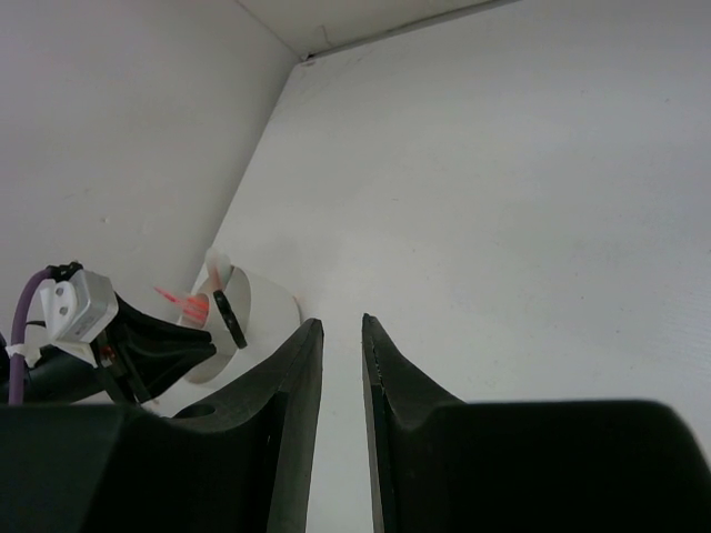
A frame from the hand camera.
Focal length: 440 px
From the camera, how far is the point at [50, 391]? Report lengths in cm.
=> 35.8 centimetres
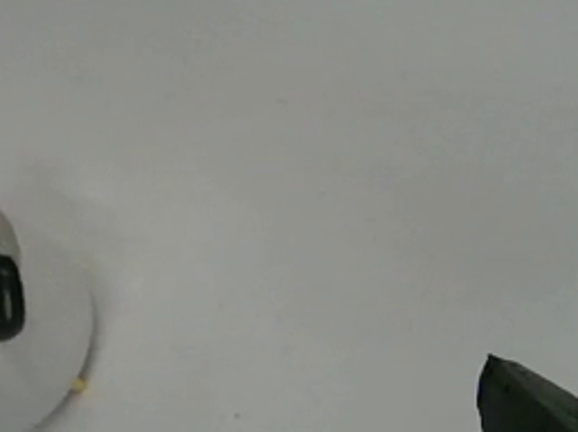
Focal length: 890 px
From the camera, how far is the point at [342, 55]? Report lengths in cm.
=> 60.0 centimetres
